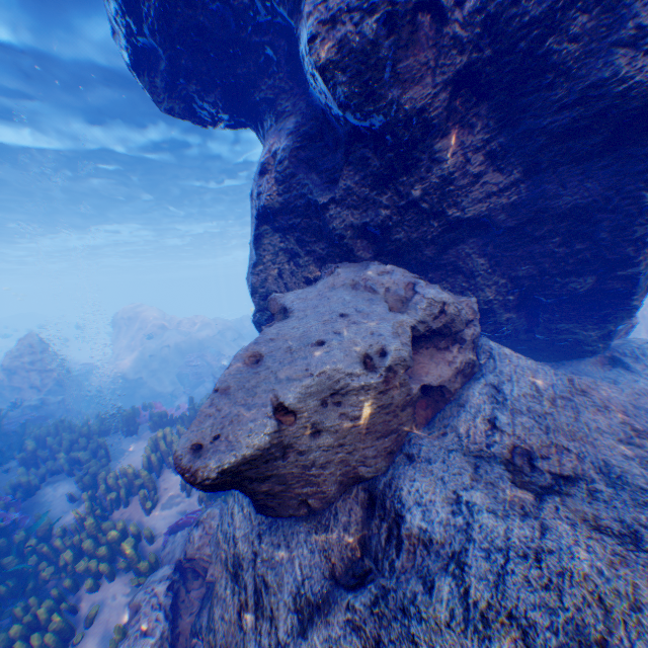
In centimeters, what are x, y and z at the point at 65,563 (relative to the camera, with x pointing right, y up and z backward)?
(-445, -412, -557)

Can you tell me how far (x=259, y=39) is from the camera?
4.29 meters

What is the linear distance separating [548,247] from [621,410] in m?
2.21

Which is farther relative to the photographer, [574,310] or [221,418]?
[574,310]

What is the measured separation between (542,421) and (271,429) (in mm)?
2913

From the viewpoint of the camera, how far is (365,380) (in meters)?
3.24

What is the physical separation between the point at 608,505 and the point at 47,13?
1395 cm

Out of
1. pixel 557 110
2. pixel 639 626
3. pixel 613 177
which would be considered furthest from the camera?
pixel 613 177

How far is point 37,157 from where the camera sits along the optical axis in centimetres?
1498

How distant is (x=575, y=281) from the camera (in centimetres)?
467

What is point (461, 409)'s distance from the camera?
3.89 meters

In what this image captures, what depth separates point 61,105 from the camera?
454 inches

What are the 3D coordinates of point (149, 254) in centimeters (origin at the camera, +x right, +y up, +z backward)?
(-2459, 977, -4562)

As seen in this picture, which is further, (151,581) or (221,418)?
(151,581)

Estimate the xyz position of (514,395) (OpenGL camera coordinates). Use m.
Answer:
(2.29, -0.86, -3.88)

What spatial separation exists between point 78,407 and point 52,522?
997cm

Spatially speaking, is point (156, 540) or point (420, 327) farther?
point (156, 540)

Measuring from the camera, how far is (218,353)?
19.0 meters

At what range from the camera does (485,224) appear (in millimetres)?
4492

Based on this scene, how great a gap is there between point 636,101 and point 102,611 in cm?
950

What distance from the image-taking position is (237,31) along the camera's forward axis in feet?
13.6

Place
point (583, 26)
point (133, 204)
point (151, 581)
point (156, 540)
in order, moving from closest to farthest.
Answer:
point (583, 26), point (151, 581), point (156, 540), point (133, 204)

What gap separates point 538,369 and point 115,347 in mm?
26524
